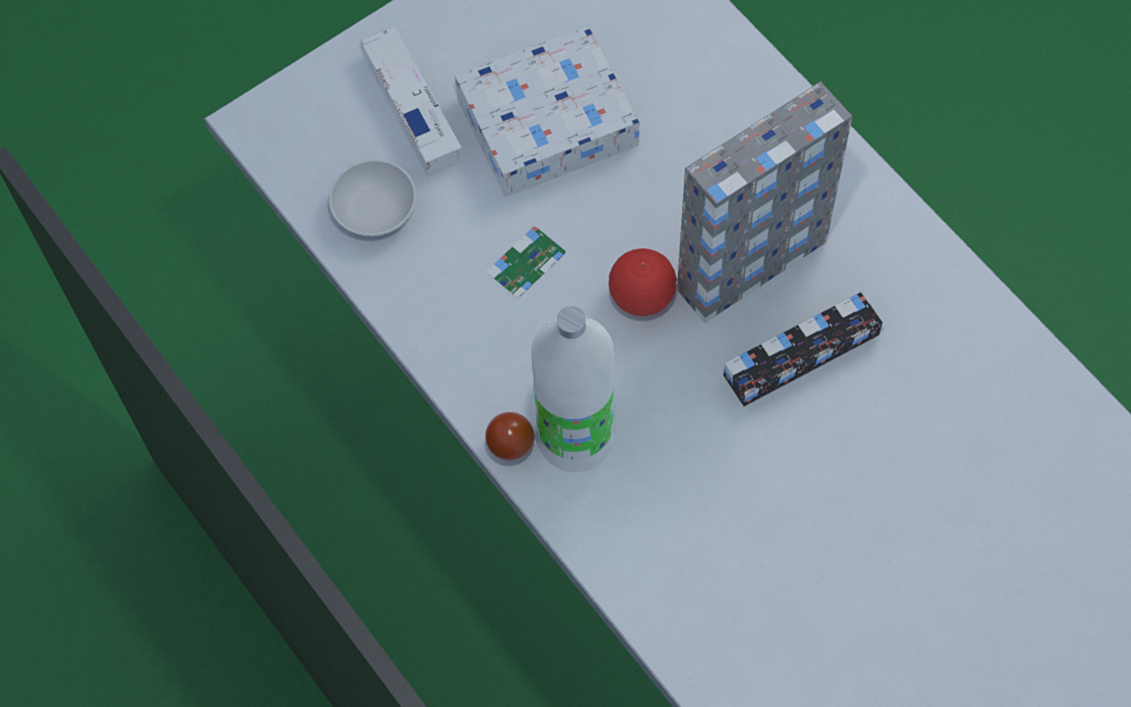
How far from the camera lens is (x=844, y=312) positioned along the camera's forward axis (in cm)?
238.2

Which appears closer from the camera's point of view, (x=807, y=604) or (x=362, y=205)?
(x=807, y=604)

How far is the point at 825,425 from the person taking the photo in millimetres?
2360

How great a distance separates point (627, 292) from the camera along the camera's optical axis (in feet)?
7.773

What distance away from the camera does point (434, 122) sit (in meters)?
2.503

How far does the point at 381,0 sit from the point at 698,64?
1.139m

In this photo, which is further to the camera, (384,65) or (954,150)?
(954,150)

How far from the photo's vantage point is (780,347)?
7.755ft

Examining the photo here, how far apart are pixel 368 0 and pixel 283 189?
114.2cm

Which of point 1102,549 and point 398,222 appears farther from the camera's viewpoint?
point 398,222

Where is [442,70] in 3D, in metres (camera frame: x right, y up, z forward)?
(-0.156, 0.360, 2.578)

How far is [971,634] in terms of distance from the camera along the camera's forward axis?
2.250 metres

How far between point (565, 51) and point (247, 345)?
0.993 meters

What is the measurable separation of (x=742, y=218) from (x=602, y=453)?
0.317 m

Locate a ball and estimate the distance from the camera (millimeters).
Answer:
(509, 436), 2303 millimeters

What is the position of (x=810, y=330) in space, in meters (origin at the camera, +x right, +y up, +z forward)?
(0.286, 0.026, 2.372)

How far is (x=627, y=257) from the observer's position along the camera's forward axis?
7.813 feet

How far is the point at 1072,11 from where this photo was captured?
11.592ft
